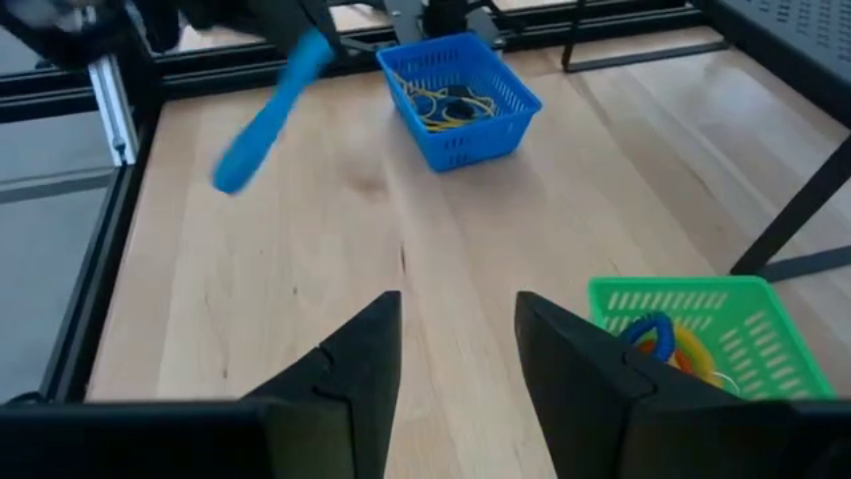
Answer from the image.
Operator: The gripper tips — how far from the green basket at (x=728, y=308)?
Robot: 10.2 in
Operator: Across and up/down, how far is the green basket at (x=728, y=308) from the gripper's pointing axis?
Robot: 7.4 in right, 3.4 in down
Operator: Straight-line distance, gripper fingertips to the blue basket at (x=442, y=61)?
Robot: 17.0 in
